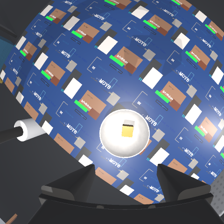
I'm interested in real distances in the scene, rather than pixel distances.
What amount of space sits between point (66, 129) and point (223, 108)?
605 millimetres

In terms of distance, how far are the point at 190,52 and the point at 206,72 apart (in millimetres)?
94

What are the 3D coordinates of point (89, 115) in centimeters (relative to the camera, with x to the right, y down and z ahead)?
(-7.6, 1.3, 43.8)

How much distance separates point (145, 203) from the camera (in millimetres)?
437

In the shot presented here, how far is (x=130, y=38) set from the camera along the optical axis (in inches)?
15.98

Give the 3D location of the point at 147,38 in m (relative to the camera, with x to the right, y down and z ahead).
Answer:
(0.121, -0.261, 0.399)

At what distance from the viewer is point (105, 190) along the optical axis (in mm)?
1366

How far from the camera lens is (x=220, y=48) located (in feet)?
1.187

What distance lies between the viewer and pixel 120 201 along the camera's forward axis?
53.41 inches

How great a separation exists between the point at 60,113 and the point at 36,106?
11.2 centimetres

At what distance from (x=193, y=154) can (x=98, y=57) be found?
49.1cm

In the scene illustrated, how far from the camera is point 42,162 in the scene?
1.442m

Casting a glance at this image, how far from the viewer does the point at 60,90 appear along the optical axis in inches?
17.56

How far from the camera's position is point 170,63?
396 millimetres

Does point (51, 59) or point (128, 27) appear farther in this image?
point (51, 59)

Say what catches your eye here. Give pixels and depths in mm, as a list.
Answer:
- block (127, 130): 389 mm
- bowl (115, 133): 428 mm
